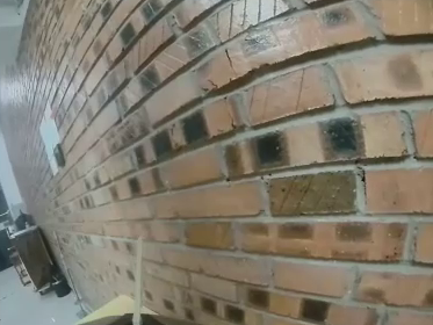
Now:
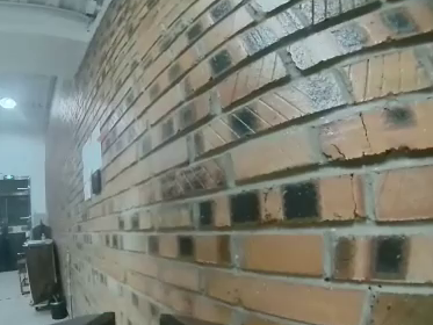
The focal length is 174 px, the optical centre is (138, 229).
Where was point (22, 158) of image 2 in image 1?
out of view
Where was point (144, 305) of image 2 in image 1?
[122, 246]
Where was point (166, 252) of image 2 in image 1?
[123, 195]
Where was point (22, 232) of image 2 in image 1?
[5, 228]
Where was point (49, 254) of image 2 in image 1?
[37, 239]
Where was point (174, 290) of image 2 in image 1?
[137, 223]
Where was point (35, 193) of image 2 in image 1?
[6, 185]
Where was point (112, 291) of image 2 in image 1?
[97, 247]
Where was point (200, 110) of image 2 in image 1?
[119, 77]
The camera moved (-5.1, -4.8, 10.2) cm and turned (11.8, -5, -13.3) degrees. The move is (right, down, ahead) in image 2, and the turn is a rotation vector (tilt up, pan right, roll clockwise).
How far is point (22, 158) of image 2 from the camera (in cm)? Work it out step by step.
Match in image 1: out of view, so can't triangulate
Estimated depth ≈ 475.3 cm
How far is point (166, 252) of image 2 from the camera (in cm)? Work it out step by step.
Match in image 1: (123, 195)
Lens distortion: small
Without the rotation = (123, 195) rotated by (-11.8, 5, 13.3) degrees = (142, 230)
Parallax in x = 142 - 166 = -24 px
Pixels from centre = 142 - 138 = 4 px
Depth = (focal length * move right - pixels from centre * move ahead) / parallax = (174 * (-5.1) - 4 * 10.2) / (-24) = (-887.4 - 40.8) / (-24) = -928.2 / (-24) = 38.7 cm
